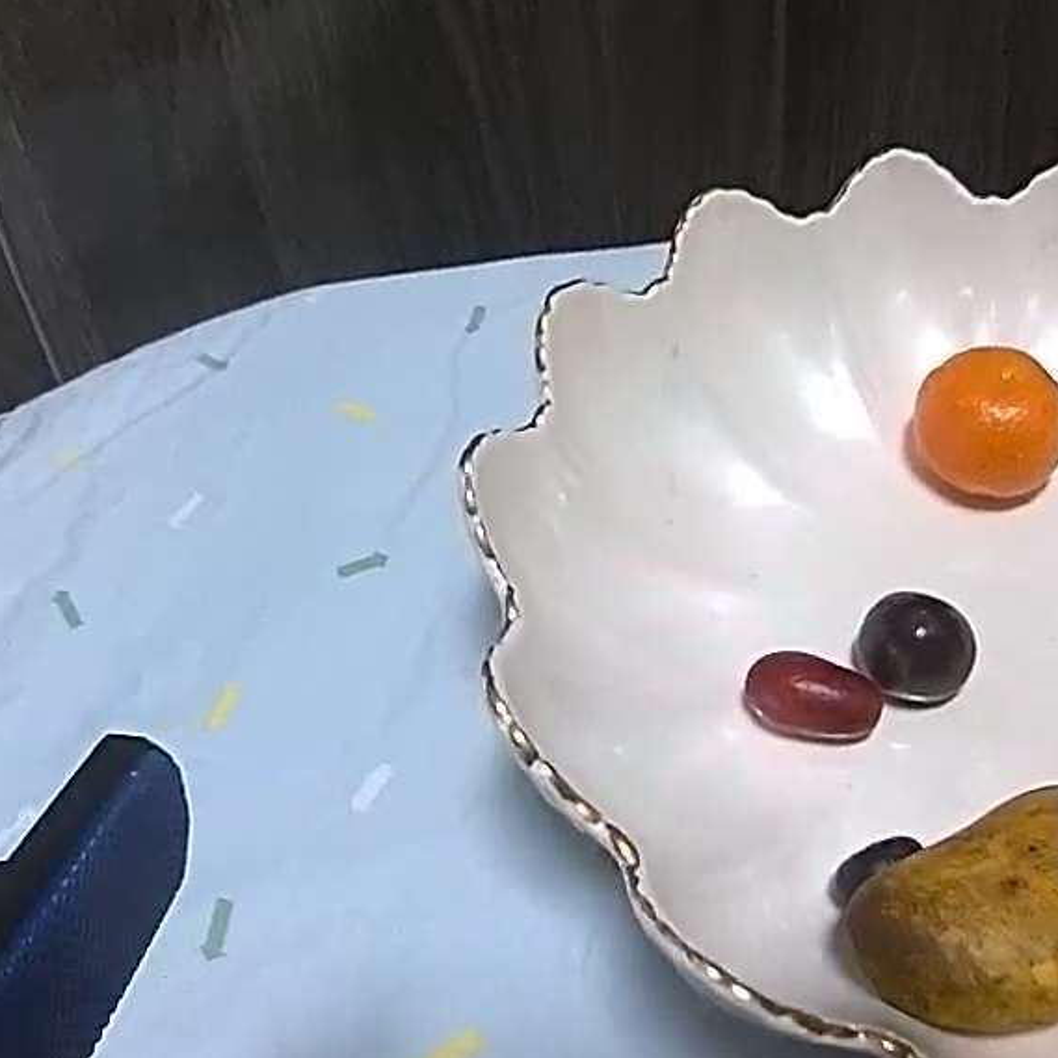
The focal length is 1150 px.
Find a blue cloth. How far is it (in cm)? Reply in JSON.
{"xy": [199, 575], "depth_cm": 31.2}
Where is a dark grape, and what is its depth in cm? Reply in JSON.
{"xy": [915, 646], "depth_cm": 26.0}
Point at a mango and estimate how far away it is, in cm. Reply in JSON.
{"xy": [990, 917], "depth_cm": 19.0}
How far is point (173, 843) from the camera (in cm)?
10.1
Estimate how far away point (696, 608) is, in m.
0.293
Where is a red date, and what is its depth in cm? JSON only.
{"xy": [809, 696], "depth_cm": 25.9}
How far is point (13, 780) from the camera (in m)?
0.259
